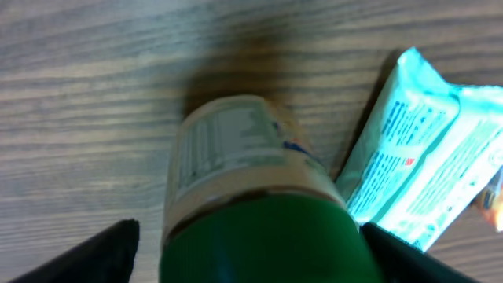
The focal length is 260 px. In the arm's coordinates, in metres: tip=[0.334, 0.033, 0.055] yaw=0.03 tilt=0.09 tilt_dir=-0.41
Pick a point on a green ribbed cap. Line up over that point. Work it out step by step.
Green ribbed cap: at (281, 238)
Going straight down, the gripper lands at: (241, 153)
Error right in the image: about 0.006 m
Error up in the image: about 0.024 m, ignoring height (the point only appears below the landing spot because of the viewpoint)
Image right, in the arm's axes = (cos(yaw), sin(yaw)) = (cos(0.03), sin(0.03)) = (1.000, 0.030)
Image up, in the arm's axes = (-sin(yaw), cos(yaw)) = (-0.030, 1.000)
Move = error right * image right + error up * image up = 0.006 * (1.000, 0.030) + 0.024 * (-0.030, 1.000) = (0.005, 0.024) m
Goal = tip + move = (0.334, 0.033) + (0.005, 0.024) = (0.339, 0.057) m
Distance to move = sqrt(0.005^2 + 0.024^2) = 0.025 m
Lined up before moving (within 0.02 m)? 0.025 >= 0.02, so no
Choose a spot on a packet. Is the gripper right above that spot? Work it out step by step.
Packet: at (425, 160)
Going straight down, the gripper lands at: (241, 153)
Error right in the image: about 0.091 m
Error up in the image: about 0.007 m, ignoring height (the point only appears below the landing spot because of the viewpoint)
Image right, in the arm's axes = (cos(yaw), sin(yaw)) = (cos(0.03), sin(0.03)) = (1.000, 0.030)
Image up, in the arm's axes = (-sin(yaw), cos(yaw)) = (-0.030, 1.000)
Move = error right * image right + error up * image up = 0.091 * (1.000, 0.030) + 0.007 * (-0.030, 1.000) = (0.091, 0.010) m
Goal = tip + move = (0.334, 0.033) + (0.091, 0.010) = (0.425, 0.043) m
Distance to move = sqrt(0.091^2 + 0.010^2) = 0.092 m
Lined up (within 0.02 m)? 0.092 >= 0.02, so no
